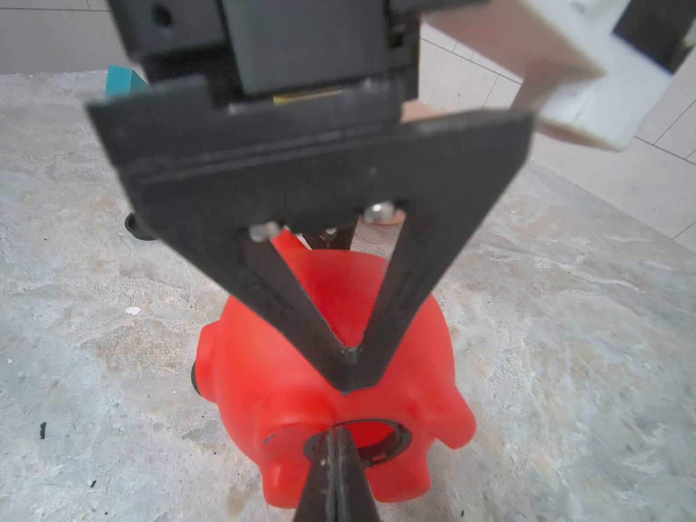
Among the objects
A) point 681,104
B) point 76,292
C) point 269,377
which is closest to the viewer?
point 269,377

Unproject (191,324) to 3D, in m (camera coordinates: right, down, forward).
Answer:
(-0.114, 0.043, 0.204)

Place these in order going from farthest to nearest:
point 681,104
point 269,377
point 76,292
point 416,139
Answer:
point 681,104
point 76,292
point 269,377
point 416,139

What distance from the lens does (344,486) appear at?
6.7 cm

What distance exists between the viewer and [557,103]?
0.307 ft

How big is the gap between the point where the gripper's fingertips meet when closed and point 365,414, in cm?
1.7

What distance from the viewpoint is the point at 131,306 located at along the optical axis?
0.670 ft

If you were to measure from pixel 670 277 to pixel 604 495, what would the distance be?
293 mm

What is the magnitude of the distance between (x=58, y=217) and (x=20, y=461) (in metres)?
0.190

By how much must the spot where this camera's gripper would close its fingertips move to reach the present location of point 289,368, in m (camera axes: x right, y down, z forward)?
(-0.017, -0.018, 0.013)

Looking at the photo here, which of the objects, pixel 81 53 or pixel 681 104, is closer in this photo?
pixel 681 104

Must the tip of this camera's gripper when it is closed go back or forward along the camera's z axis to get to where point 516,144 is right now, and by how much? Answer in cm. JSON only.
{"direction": "back", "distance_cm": 4.2}

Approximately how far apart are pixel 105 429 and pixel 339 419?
0.145 metres

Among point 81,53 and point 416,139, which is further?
point 81,53

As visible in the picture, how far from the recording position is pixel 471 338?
244 millimetres

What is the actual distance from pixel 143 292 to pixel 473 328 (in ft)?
0.871

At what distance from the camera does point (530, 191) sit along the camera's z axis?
1.402 feet

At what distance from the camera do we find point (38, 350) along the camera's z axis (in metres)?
0.171

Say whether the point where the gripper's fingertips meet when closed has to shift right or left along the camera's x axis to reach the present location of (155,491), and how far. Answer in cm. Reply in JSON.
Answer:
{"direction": "left", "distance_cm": 9.5}

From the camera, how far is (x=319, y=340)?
0.084 m

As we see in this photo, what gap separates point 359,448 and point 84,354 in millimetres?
182

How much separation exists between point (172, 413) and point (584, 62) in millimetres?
228

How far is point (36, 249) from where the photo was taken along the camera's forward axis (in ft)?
0.720

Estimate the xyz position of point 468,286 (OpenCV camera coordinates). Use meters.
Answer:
(0.113, 0.023, 0.283)

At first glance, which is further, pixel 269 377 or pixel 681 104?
pixel 681 104

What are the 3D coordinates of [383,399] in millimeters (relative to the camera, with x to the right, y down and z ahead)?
(13, 48, 107)

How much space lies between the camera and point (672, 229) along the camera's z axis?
43.1 centimetres
